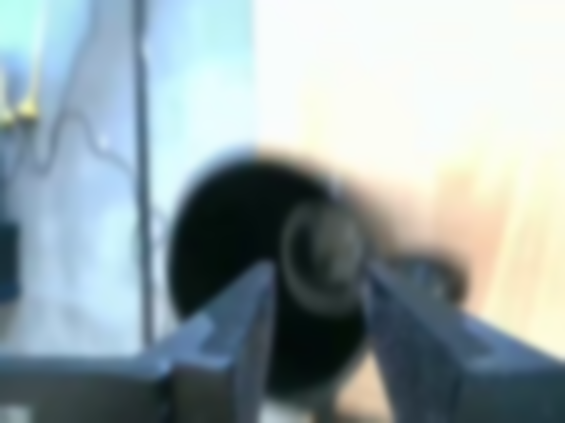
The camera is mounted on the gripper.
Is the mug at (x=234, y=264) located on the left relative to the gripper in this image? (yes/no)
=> Yes.
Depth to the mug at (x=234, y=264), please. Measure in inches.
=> 8.8
